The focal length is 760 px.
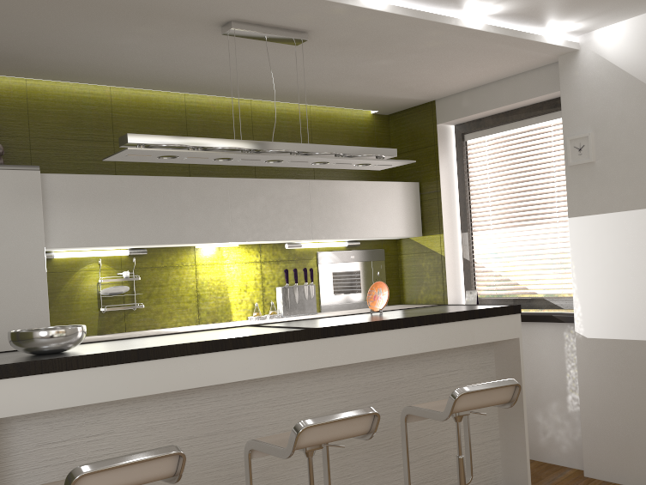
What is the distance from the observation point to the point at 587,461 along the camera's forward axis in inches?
185

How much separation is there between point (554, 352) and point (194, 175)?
274 centimetres

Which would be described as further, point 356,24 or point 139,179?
point 139,179

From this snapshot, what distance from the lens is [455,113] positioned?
5740 millimetres

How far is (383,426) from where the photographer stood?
4.09 m

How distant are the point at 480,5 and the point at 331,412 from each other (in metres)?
2.28

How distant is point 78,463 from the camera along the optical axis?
124 inches

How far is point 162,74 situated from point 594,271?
2914 mm

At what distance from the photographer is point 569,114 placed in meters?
4.77

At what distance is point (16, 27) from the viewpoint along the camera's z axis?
375cm

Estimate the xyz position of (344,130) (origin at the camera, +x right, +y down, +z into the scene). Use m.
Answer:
(0.17, -0.89, 6.10)

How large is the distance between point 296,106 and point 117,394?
330 cm

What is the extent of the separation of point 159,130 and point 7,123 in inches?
37.9

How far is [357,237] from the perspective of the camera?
5678 millimetres

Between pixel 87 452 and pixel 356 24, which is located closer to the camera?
pixel 87 452

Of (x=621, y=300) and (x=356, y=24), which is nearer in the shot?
(x=356, y=24)

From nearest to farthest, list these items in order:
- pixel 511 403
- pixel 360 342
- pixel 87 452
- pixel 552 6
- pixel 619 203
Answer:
pixel 87 452
pixel 511 403
pixel 360 342
pixel 552 6
pixel 619 203

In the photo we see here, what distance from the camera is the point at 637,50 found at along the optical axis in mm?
4375

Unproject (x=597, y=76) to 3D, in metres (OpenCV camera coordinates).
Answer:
(1.66, -1.00, 4.60)

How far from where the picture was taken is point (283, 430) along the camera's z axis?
3729mm

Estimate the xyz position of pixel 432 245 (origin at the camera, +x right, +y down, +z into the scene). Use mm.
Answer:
(866, 28, 5981)

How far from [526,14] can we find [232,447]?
9.18 ft

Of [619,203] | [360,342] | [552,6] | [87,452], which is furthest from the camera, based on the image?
[619,203]
